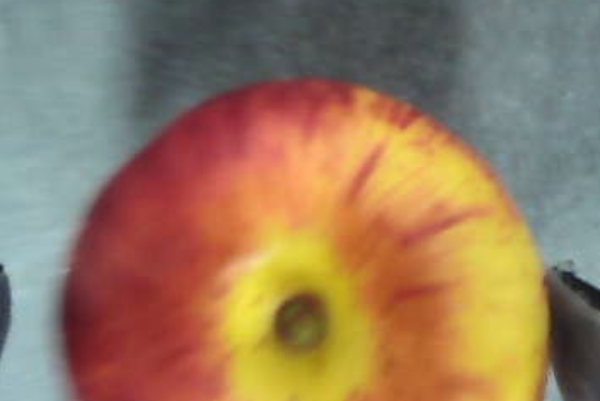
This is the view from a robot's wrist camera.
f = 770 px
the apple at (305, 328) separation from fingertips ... 2.6 cm
